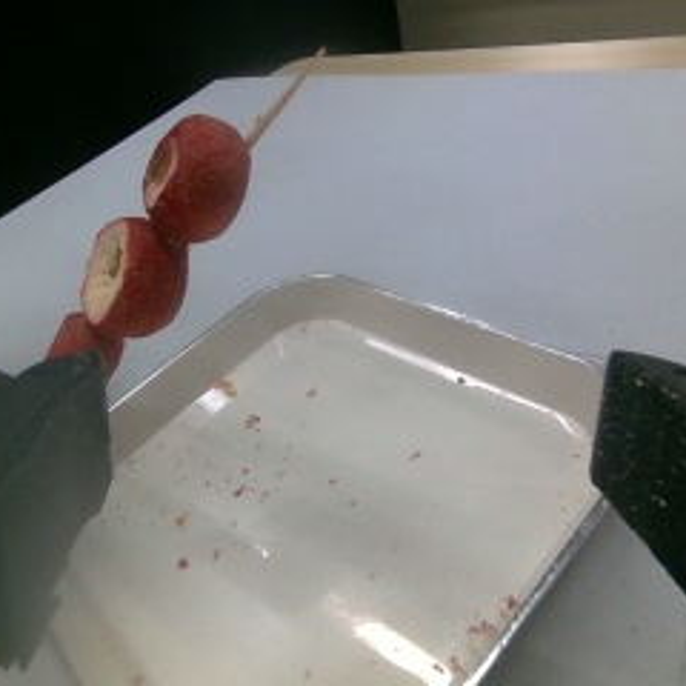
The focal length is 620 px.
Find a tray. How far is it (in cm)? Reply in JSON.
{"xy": [355, 507], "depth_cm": 18.0}
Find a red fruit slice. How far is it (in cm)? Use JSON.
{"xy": [132, 292], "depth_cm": 15.0}
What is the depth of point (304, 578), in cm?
16.8
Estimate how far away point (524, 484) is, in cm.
16.9
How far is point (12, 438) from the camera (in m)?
0.066
